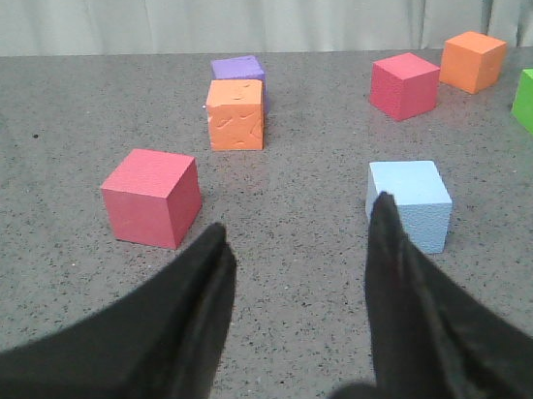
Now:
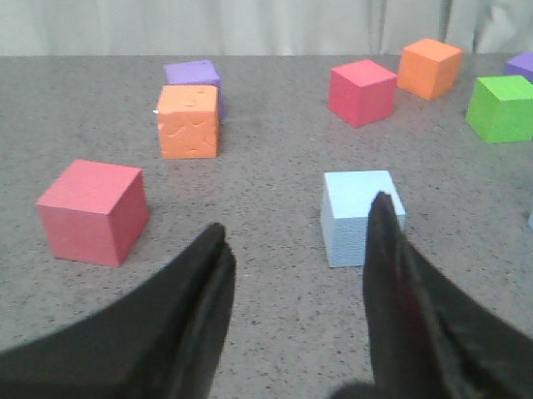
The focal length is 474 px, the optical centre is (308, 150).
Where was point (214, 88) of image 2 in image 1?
[259, 82]
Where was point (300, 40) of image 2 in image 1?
[341, 36]
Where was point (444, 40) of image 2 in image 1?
[487, 32]
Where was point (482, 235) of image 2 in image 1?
[530, 227]
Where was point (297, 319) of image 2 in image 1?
[346, 302]
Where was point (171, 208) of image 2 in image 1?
[221, 197]
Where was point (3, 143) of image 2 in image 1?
[64, 136]
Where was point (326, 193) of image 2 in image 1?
[371, 183]
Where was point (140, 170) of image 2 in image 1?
[193, 159]
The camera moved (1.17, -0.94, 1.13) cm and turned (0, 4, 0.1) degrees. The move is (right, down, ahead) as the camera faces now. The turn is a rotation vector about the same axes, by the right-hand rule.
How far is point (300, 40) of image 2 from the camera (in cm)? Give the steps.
Match in image 1: (341, 36)
Lens distortion: small
Without the rotation = (341, 36) rotated by (0, -4, -0.1) degrees = (308, 36)
Parallax in x = 308 - 300 = 8 px, too small to triangulate
Depth by eye ≈ 77.4 cm
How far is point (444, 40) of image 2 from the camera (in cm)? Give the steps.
Match in image 1: (487, 32)
Lens distortion: small
Without the rotation = (487, 32) rotated by (0, -4, -0.1) degrees = (450, 34)
Parallax in x = 450 - 444 = 6 px, too small to triangulate
Depth by eye ≈ 80.0 cm
